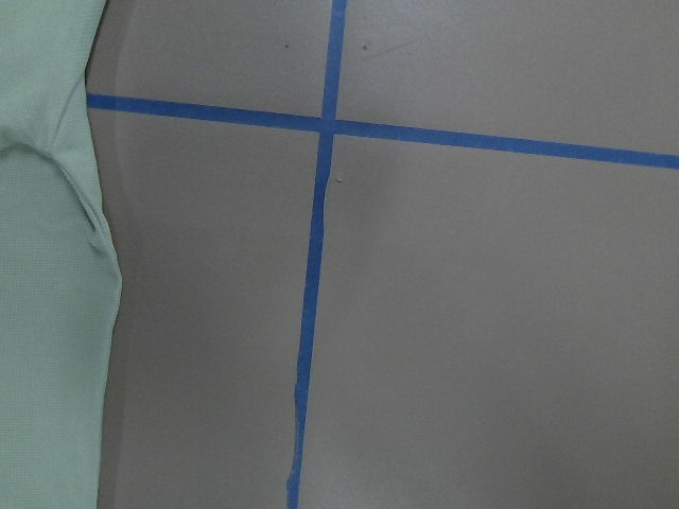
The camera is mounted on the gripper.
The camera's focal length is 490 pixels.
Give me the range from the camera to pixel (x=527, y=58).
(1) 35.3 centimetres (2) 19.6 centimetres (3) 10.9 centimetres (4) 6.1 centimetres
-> (1) 35.3 centimetres
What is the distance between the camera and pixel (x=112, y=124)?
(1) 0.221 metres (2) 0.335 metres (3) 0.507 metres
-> (2) 0.335 metres
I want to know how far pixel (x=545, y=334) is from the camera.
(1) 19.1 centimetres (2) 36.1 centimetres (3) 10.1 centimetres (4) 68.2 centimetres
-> (2) 36.1 centimetres
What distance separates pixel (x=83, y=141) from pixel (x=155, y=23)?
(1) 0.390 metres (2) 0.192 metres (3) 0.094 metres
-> (3) 0.094 metres
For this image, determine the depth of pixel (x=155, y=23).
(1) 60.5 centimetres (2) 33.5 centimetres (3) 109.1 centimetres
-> (2) 33.5 centimetres
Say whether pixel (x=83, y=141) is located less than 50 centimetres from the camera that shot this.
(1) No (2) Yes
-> (2) Yes
